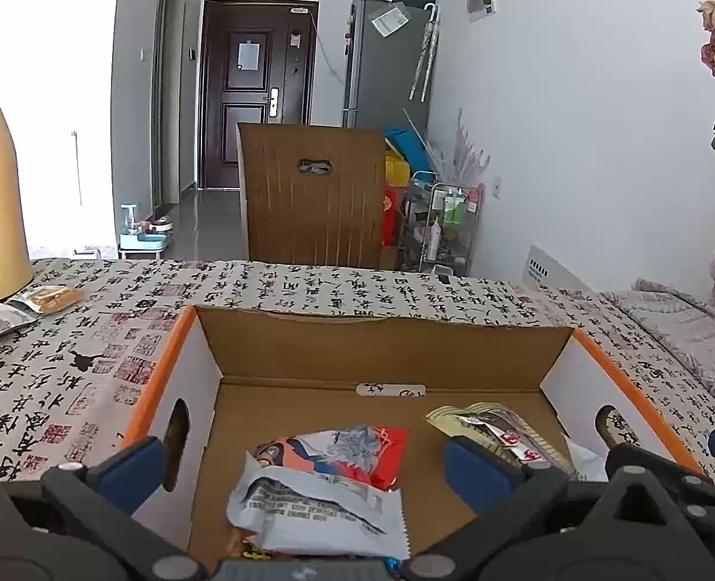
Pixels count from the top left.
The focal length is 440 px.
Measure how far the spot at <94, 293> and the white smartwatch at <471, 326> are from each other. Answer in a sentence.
I can't answer that: there isn't a white smartwatch in the photo.
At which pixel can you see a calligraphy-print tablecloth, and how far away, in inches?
<79, 362>, 13.0 inches
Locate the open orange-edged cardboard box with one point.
<197, 345>
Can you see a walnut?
No.
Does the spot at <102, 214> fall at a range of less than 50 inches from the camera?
No.
